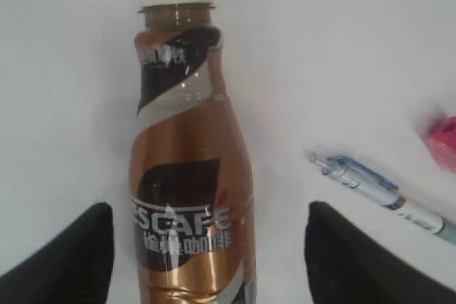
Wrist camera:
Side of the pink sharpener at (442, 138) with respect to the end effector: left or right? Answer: right
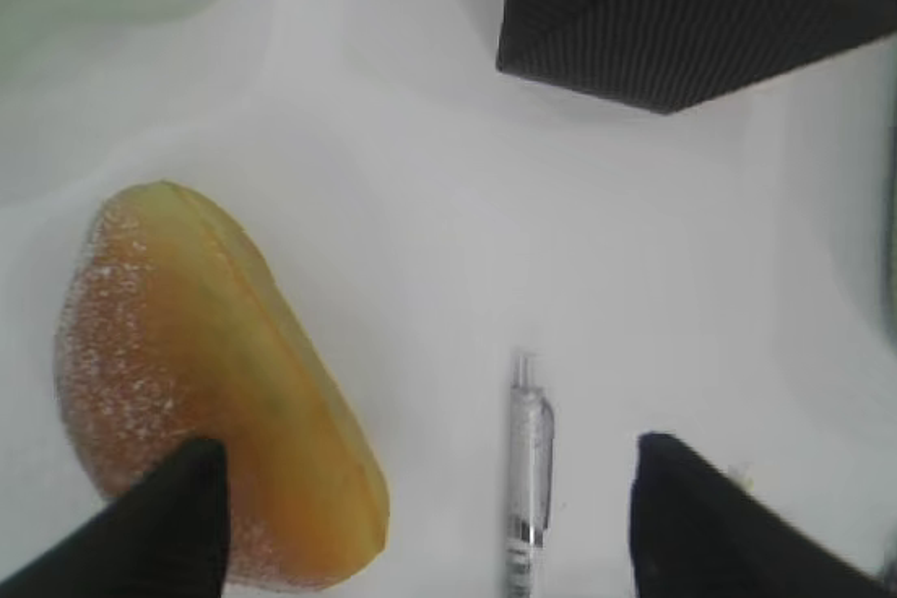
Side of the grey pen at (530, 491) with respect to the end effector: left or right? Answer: right
